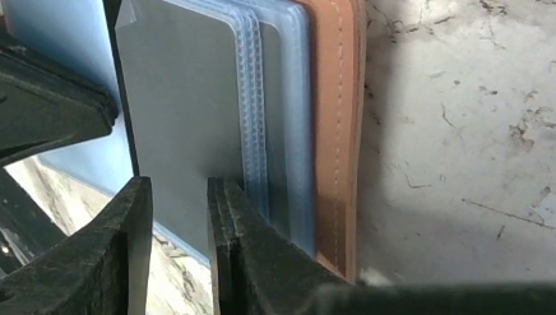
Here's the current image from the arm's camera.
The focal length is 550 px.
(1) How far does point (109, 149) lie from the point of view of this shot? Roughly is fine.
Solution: 194 millimetres from the camera.
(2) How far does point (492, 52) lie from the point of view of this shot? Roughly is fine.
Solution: 101 millimetres from the camera.
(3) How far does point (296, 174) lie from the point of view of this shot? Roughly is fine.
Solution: 132 millimetres from the camera.
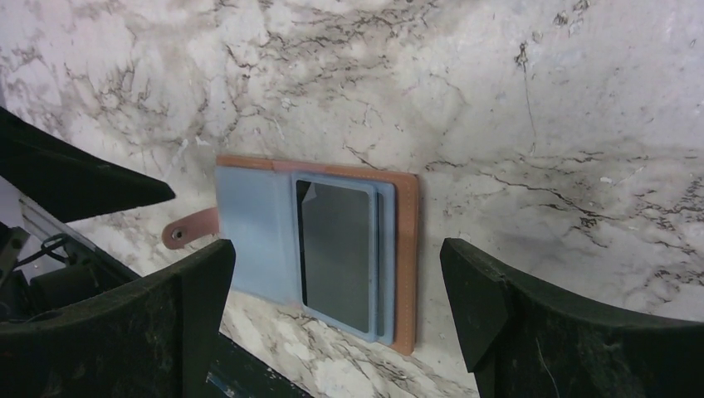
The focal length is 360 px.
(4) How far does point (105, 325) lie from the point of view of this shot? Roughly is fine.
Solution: 70 millimetres from the camera.
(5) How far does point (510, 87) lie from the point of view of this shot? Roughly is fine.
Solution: 148 millimetres from the camera.
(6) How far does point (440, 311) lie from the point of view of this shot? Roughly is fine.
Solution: 192 millimetres from the camera.
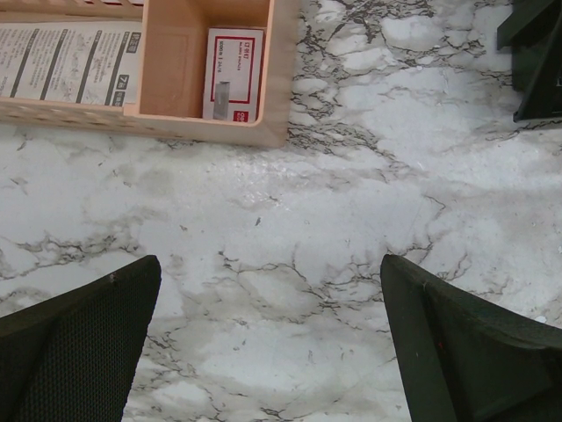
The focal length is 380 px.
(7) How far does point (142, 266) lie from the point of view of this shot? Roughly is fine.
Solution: 131 millimetres from the camera.
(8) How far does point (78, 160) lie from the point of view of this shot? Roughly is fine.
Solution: 290 millimetres from the camera.
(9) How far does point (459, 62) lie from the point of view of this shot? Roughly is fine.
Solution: 248 millimetres from the camera.
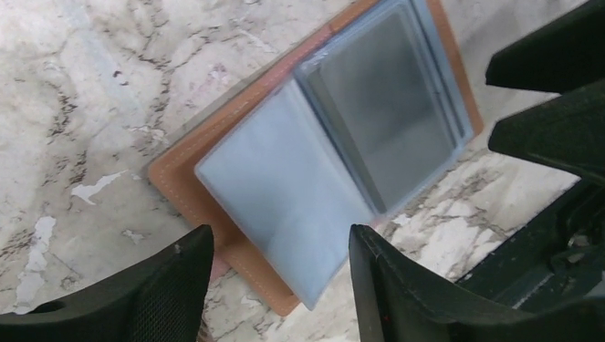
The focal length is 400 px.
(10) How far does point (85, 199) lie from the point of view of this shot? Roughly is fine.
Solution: 150 millimetres from the camera.
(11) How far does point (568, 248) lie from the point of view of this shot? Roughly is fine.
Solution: 320 millimetres from the camera.
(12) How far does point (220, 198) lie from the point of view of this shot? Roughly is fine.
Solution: 152 millimetres from the camera.
